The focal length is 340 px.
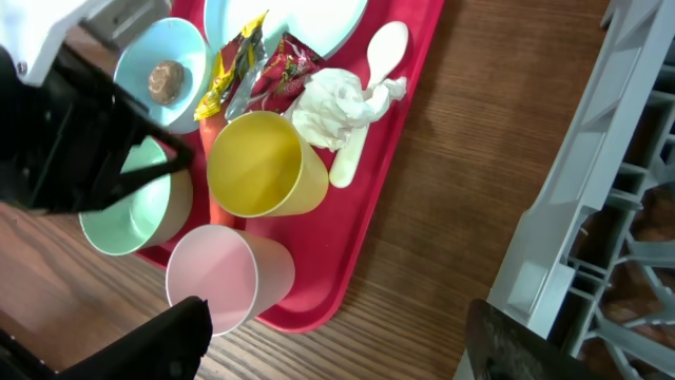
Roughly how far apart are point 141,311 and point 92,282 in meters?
0.081

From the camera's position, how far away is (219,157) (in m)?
0.251

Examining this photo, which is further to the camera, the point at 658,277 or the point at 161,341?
the point at 658,277

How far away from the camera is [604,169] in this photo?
0.155m

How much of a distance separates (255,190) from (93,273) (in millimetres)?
250

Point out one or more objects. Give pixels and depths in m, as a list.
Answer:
- white spoon (385, 48): 0.299 m
- yellow cup (258, 168): 0.287 m

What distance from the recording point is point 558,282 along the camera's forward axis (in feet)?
0.505

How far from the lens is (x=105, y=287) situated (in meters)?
0.375

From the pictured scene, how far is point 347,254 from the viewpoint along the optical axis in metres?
0.287

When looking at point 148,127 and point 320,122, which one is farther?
point 320,122

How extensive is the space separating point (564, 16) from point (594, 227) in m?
0.164

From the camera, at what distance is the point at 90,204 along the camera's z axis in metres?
0.180

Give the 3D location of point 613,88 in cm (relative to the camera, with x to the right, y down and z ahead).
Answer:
(14.5, -5.3, 17.6)

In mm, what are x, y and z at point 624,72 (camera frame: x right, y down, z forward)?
(146, -59, 170)

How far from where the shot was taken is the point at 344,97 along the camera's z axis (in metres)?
0.256

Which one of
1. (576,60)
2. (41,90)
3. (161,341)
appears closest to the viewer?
(161,341)

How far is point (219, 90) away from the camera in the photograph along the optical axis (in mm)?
294

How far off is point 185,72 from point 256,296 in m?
0.268
